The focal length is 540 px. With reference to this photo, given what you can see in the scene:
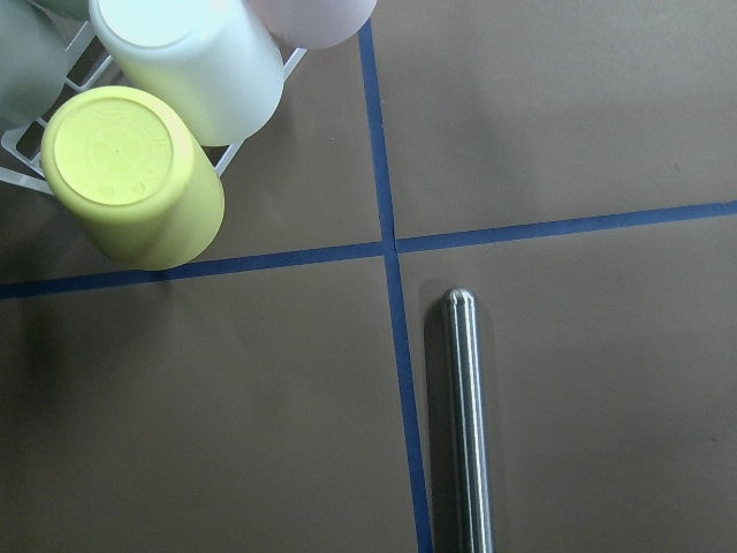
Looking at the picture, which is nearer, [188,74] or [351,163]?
[188,74]

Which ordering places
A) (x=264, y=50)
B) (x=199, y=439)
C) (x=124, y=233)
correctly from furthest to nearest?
1. (x=199, y=439)
2. (x=264, y=50)
3. (x=124, y=233)

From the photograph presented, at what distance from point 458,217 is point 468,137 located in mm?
56

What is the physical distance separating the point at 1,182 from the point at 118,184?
0.732 ft

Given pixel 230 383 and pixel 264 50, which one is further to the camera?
pixel 230 383

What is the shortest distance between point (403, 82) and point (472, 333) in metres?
0.18

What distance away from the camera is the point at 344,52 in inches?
14.63

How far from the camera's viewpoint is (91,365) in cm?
36.5

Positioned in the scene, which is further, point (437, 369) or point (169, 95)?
point (437, 369)

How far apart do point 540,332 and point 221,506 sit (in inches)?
9.76

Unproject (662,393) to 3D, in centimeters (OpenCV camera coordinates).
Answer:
(20.2, 7.9, 36.9)

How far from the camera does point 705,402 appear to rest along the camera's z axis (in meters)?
0.37

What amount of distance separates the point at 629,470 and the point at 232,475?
0.27m

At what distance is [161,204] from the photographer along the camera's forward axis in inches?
8.45

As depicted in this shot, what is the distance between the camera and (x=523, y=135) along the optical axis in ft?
1.22

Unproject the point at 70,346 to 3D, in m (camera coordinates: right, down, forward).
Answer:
(-0.203, 0.045, 0.365)

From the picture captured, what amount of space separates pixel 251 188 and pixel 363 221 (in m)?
0.08

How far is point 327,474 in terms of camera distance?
36.5cm

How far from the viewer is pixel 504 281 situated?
36.9 centimetres

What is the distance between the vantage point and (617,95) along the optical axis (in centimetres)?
37.3

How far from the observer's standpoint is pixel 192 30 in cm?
21.2

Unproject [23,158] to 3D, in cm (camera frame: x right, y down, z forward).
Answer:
(-23.5, -8.2, 36.3)

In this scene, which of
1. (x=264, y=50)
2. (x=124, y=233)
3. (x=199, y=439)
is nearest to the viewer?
(x=124, y=233)
